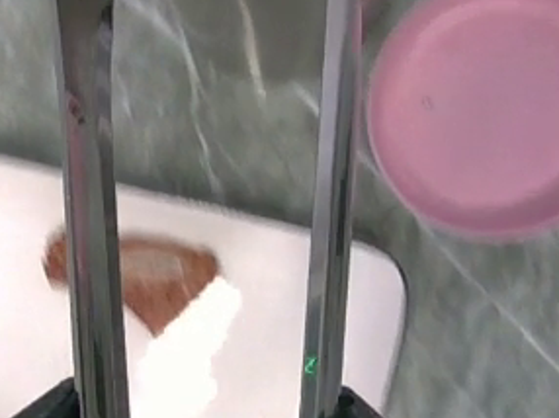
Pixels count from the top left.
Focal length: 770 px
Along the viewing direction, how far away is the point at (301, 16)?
Approximately 272 mm.
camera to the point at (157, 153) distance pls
Approximately 375 mm.
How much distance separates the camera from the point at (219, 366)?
Approximately 353 mm.
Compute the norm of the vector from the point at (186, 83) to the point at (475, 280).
Approximately 167 mm.
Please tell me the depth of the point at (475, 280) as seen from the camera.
Approximately 365 mm.
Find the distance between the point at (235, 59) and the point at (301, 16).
Approximately 78 mm.
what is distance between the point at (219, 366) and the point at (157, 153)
Approximately 107 mm.
